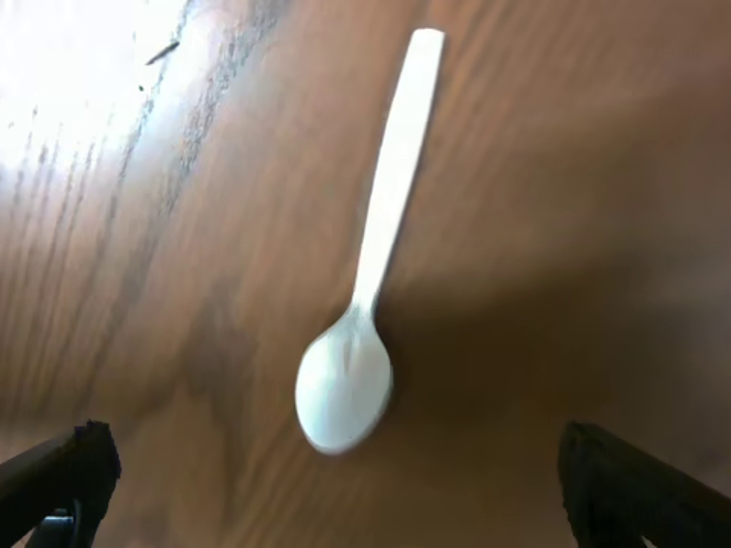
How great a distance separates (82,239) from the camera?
0.179 m

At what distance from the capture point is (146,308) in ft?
0.621

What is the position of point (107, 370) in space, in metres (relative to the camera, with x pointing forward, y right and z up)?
(0.197, -0.107, -0.040)

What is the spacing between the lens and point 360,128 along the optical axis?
0.567 ft

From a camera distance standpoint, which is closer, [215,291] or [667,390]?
[215,291]

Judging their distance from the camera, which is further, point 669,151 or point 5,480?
point 669,151

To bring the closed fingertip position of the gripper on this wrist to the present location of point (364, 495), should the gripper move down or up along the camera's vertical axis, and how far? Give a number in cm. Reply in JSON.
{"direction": "down", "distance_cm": 6.7}

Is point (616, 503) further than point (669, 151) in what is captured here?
No

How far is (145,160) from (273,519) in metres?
0.168

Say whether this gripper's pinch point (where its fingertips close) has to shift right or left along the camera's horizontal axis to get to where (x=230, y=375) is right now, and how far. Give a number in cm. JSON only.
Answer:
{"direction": "left", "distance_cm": 4.8}

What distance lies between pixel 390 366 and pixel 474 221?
6.7 centimetres

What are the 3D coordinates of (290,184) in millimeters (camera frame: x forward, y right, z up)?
(178, -28, 32)

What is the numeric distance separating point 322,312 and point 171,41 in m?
0.110

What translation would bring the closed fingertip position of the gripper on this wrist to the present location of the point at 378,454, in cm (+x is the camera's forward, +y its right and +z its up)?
(12.2, 1.3, -4.5)

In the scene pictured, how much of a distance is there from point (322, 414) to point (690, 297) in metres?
0.154

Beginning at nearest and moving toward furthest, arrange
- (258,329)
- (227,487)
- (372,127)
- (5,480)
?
(5,480), (372,127), (258,329), (227,487)

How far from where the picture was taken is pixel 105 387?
199 mm

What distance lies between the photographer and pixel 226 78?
0.540 feet

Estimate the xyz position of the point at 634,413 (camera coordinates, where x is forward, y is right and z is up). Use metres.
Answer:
(0.218, 0.114, -0.059)

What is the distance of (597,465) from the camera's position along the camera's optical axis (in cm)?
8.3

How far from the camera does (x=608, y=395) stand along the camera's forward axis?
214 mm

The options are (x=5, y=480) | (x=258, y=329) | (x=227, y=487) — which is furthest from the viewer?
(x=227, y=487)

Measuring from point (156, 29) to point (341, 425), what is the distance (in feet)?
0.541

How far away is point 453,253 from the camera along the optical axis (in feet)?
0.621

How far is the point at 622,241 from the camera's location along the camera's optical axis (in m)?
0.192

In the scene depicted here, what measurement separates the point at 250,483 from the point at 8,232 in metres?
0.144

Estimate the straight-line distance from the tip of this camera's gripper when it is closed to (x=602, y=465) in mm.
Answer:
48
